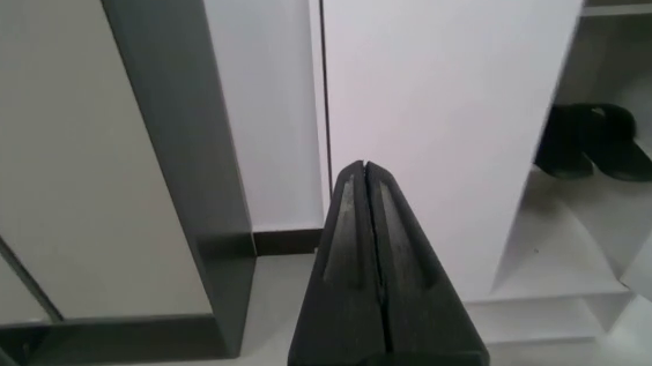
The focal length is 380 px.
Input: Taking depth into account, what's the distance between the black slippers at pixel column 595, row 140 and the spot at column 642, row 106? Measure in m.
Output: 0.089 m
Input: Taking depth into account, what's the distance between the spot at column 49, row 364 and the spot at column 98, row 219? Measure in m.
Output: 0.376 m
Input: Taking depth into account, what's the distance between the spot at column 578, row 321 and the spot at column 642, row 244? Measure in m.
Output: 0.187 m
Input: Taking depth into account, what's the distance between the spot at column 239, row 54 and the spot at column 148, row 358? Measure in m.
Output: 0.514 m
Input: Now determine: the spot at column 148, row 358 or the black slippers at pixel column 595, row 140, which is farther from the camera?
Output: the spot at column 148, row 358
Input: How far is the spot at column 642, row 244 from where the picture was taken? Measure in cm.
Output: 50.4 cm
